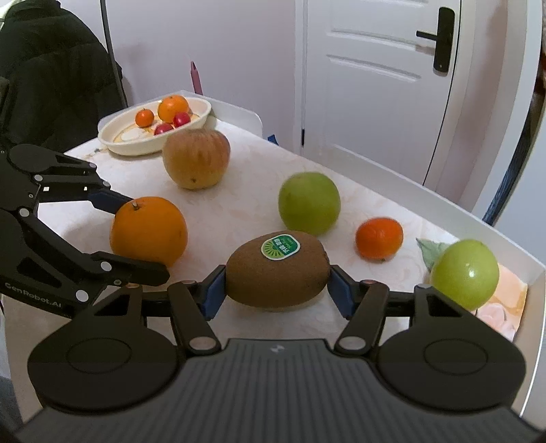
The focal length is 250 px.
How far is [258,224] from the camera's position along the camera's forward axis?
0.229 metres

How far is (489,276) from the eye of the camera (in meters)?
0.123

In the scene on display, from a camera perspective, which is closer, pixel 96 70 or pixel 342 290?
pixel 342 290

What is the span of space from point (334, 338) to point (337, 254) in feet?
0.238

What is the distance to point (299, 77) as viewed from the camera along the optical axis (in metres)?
1.266

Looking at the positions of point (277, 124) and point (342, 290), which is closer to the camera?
point (342, 290)

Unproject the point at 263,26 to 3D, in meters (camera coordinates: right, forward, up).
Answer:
(-0.061, 0.981, 0.891)

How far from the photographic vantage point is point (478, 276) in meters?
0.127

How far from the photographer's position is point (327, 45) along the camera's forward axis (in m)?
1.045

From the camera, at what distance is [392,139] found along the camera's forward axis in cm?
106.8

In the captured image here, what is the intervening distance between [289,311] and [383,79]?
112.0 centimetres

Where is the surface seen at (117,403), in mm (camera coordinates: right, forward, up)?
(-31, 32, -38)

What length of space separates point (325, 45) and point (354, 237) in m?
1.214

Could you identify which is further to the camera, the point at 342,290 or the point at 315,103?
the point at 315,103

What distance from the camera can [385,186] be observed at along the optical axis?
0.239 m

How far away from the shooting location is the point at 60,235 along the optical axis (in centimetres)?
21.5

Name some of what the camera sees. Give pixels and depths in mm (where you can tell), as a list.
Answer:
- oval dish (113, 136)
- kiwi (276, 269): 120 mm
- dark jacket (50, 75)
- table (245, 177): 286 mm
- white door (375, 78): 967 mm

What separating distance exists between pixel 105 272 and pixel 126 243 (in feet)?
0.108
